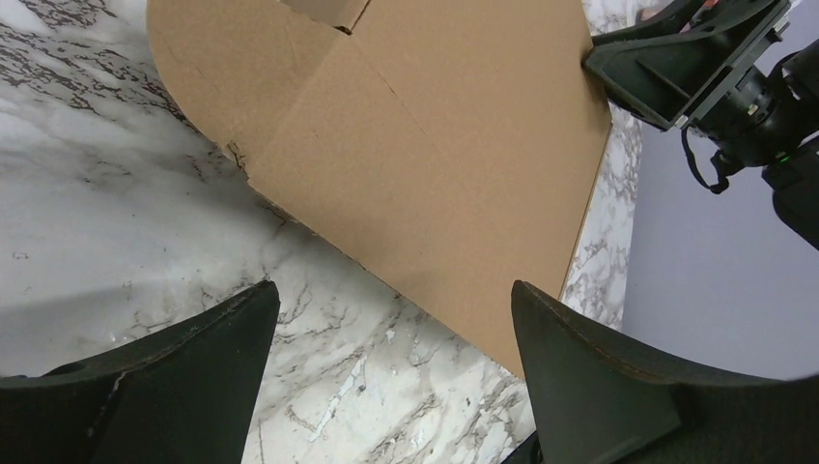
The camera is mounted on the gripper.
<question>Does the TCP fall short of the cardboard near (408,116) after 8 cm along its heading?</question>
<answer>no</answer>
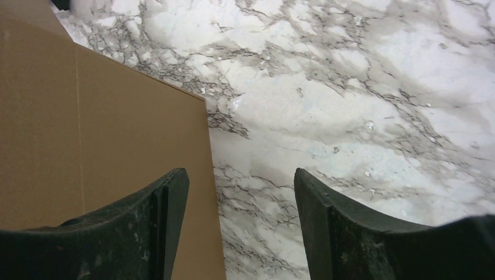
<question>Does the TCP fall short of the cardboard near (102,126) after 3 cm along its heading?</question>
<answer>yes</answer>
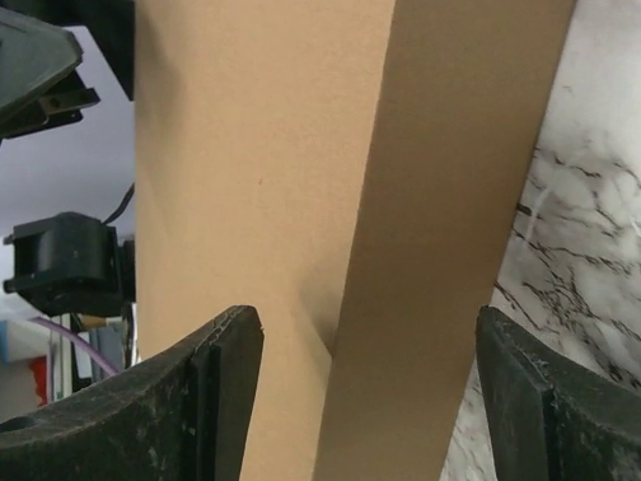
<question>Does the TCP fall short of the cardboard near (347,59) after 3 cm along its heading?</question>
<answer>yes</answer>
